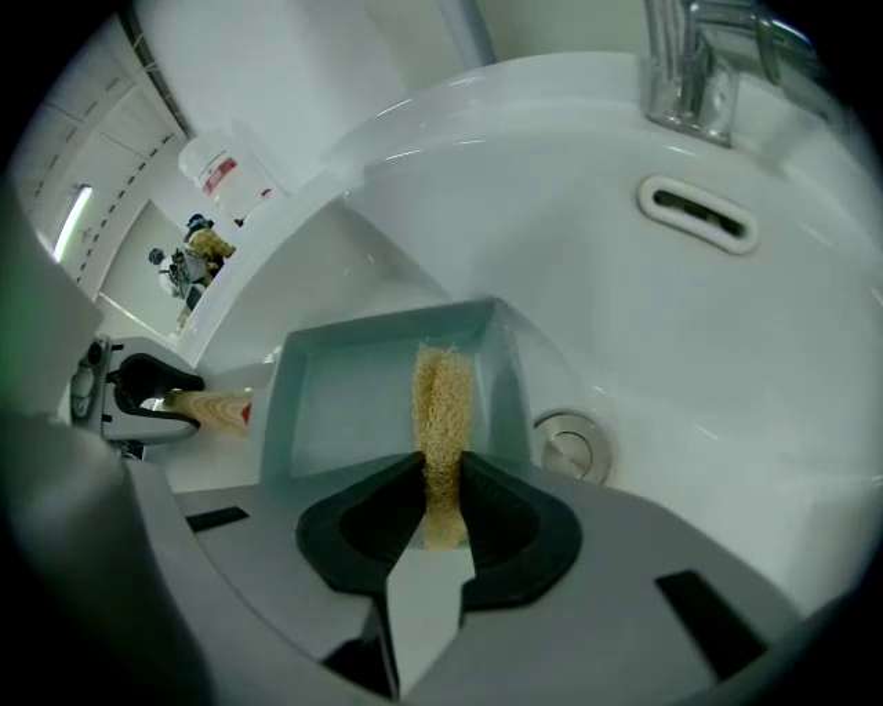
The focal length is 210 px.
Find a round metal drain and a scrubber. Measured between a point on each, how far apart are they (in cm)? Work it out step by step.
Round metal drain: at (569, 446), depth ≈ 12.8 cm
Scrubber: at (443, 401), depth ≈ 10.0 cm
Offset in the image plane ≈ 10.0 cm
Depth offset = 12.8 − 10.0 = 2.8 cm
Distance = √(offset in the image plane² + depth offset²) = √(10.0² + 2.8²) = 10.4 cm
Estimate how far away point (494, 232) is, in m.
0.114
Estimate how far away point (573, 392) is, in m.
0.136
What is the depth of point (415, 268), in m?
0.195
